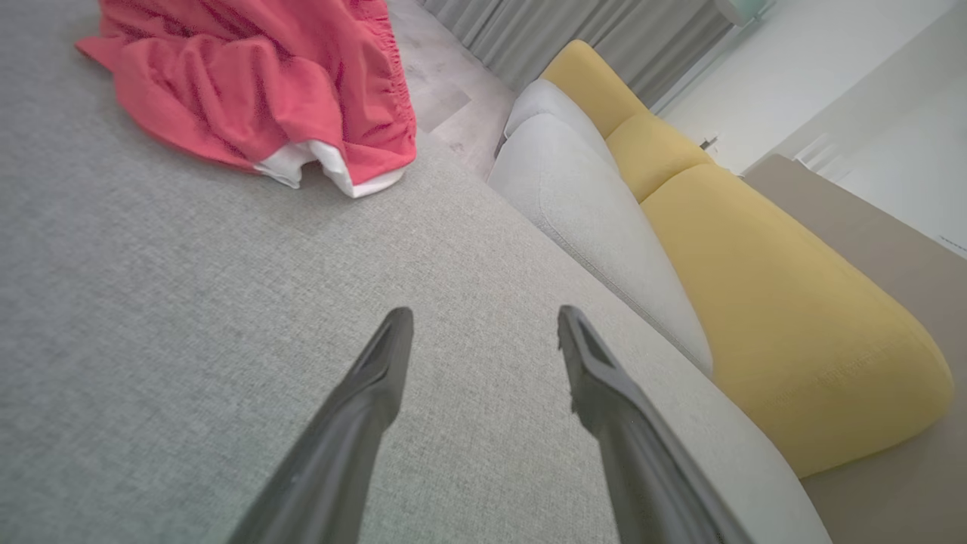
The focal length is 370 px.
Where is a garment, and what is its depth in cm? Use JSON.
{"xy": [250, 91], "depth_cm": 17.5}
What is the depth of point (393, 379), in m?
0.09
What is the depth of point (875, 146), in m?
1.53
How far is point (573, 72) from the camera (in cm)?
248.9
